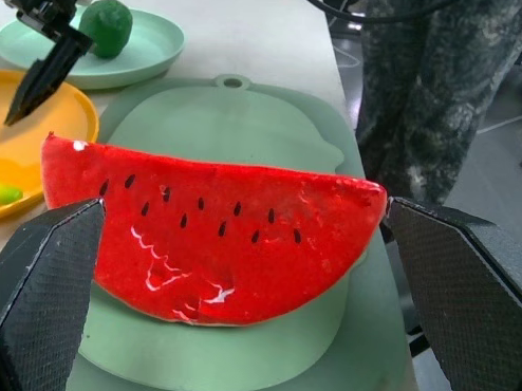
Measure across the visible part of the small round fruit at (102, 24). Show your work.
Actual span ≈ 4.9 cm
Edge pixels: (85, 11), (126, 42)
Apparent span = √((126 - 85)² + (42 - 11)²) = 51 px
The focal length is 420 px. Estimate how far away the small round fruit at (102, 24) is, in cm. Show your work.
Distance = focal length · actual span / apparent span = 420 · 4.9 / 51 = 40.4 cm
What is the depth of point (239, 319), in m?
0.20
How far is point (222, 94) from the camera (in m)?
0.39
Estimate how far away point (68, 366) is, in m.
0.08
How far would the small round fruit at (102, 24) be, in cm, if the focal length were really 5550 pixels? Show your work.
Distance = focal length · actual span / apparent span = 5550 · 4.9 / 51 = 533.2 cm
